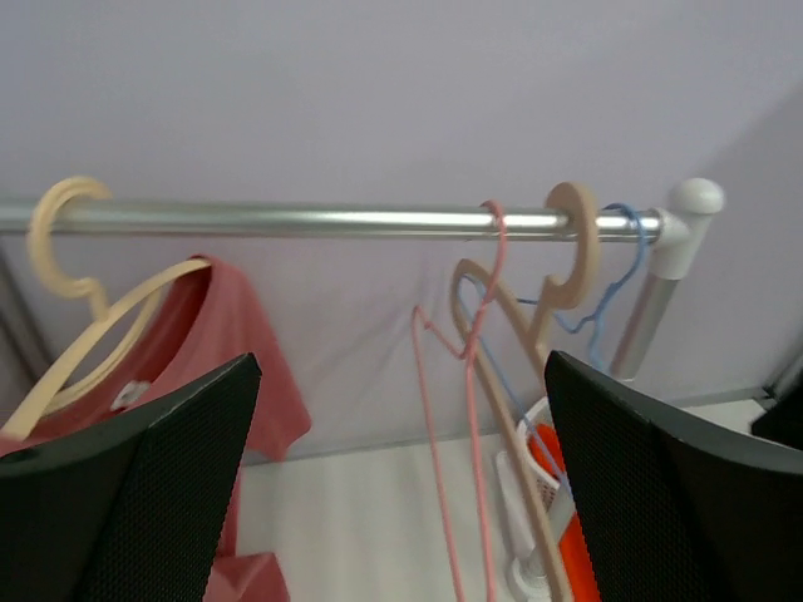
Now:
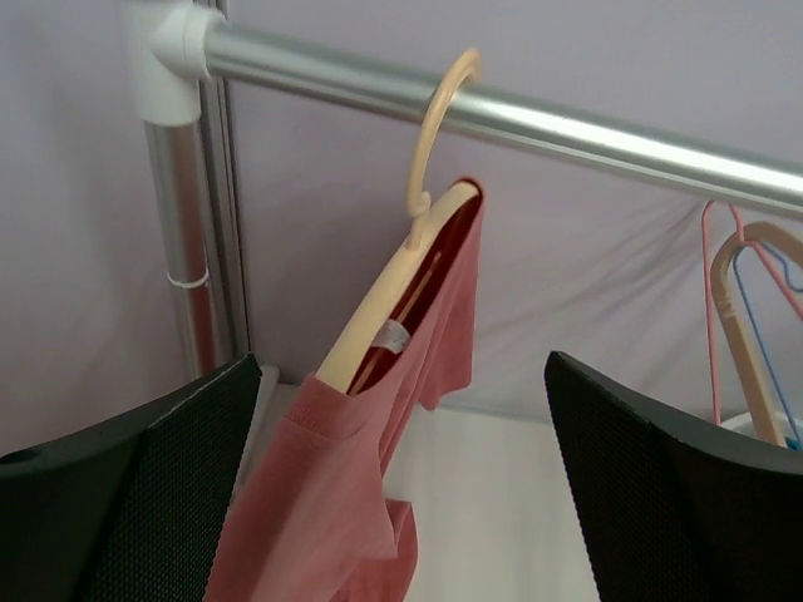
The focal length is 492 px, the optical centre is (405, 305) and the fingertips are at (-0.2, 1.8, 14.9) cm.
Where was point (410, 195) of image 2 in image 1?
[50, 284]
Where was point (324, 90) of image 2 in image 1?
out of view
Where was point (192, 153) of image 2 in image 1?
out of view
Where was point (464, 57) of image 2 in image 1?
[61, 184]
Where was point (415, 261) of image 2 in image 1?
[107, 328]
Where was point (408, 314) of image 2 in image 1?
[141, 370]
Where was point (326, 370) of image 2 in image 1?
[11, 428]
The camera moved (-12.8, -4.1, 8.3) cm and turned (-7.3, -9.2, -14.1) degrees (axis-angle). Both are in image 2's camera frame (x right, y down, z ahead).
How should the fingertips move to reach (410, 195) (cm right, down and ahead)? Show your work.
Match in image 1: (50, 284)
Lens distortion: small
Corrected for the turn = (50, 284) rotated by (7.3, 9.2, 14.1) degrees = (173, 155)
Shift in x = 173 - 410 = -237 px
Pixels from centre = 173 - 405 = -232 px
Depth = (focal length · move right - pixels from centre · move ahead) / shift = (492 · (-12.8) - (-232) · 8.3) / (-237) = (-6297.6 - (-1925.6)) / (-237) = -4372 / (-237) = 18.4 cm
Right of the camera = (x - centre x) · depth / focal length = (410 - 405) · 18.4 / 492 = 0.2 cm
Down from the camera = (y - centre y) · depth / focal length = (195 - 305) · 18.4 / 492 = -4.1 cm
From the fingertips = (right, down, depth) - fingertips = (0.2, -4.1, 18.4) - (-0.2, 1.8, 14.9) = (0.4, -5.9, 3.5) cm
Is that point where the fingertips would close? no
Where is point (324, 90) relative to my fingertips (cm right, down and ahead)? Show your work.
Match in image 1: out of view, so can't triangulate
Estimated depth ≈ 17.9 cm
Right of the camera = (x - centre x) · depth / focal length = (324 - 405) · 17.9 / 492 = -2.9 cm
Down from the camera = (y - centre y) · depth / focal length = (90 - 305) · 17.9 / 492 = -7.8 cm
From the fingertips = (right, down, depth) - fingertips = (-2.9, -7.8, 17.9) - (-0.2, 1.8, 14.9) = (-2.7, -9.6, 3.0) cm
Is that point where the fingertips would close? no
